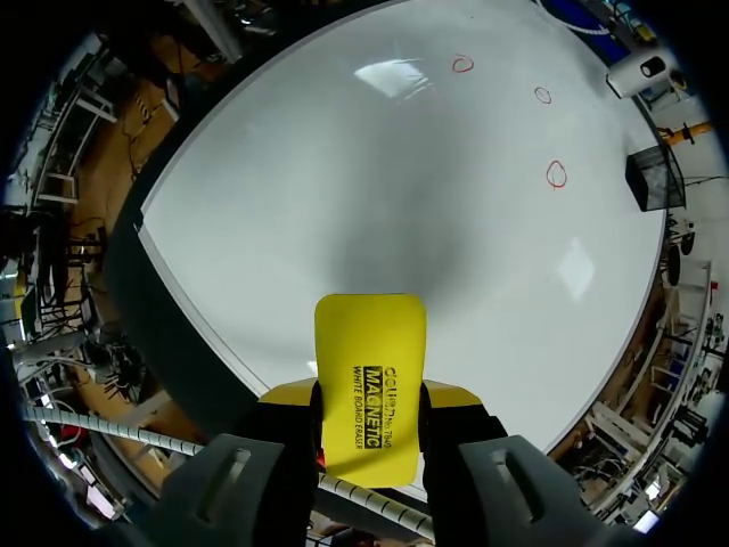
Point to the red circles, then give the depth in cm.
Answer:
(555, 172), 17.3 cm

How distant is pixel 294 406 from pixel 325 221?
0.137 meters

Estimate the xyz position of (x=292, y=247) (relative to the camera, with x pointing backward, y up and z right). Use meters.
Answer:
(-0.179, 0.024, -0.061)

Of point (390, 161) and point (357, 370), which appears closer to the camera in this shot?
point (357, 370)

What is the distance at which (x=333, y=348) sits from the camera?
0.088 meters

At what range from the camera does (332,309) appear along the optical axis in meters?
0.090

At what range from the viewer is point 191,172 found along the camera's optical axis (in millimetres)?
176

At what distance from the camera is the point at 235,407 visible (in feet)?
0.620

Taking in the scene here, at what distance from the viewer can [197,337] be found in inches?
7.29

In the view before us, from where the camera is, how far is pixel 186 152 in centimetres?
17.5

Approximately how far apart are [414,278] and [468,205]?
0.075 meters

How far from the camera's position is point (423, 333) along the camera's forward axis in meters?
0.091

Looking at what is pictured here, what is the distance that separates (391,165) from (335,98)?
0.289 ft

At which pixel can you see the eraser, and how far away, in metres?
(367,342), 0.088 metres

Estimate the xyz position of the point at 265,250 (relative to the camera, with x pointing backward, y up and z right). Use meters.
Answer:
(-0.180, 0.023, -0.084)

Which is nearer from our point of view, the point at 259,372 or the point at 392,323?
the point at 392,323

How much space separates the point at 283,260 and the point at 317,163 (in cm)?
8.3

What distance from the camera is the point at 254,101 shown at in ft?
0.562
